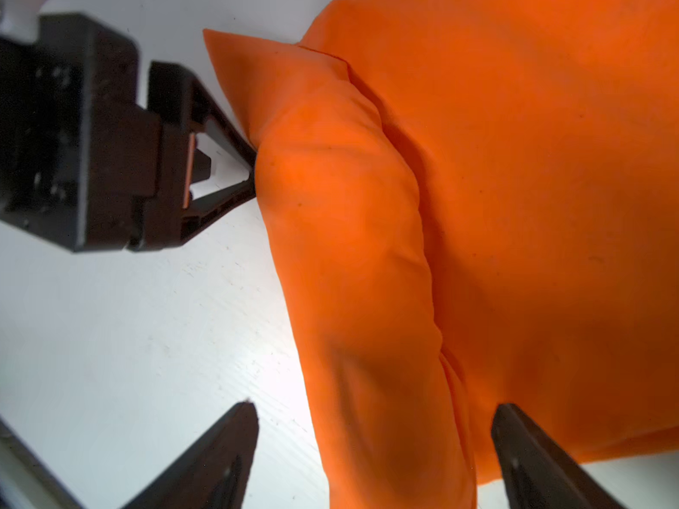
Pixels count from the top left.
- hand-cam up/down offset from the gripper's centerline to the loose roll at column 352, row 265: up 2.4 cm
- the loose roll at column 352, row 265 approach-axis distance ahead of gripper: 5.2 cm
- L/R of the loose roll at column 352, row 265 w.r.t. gripper: left
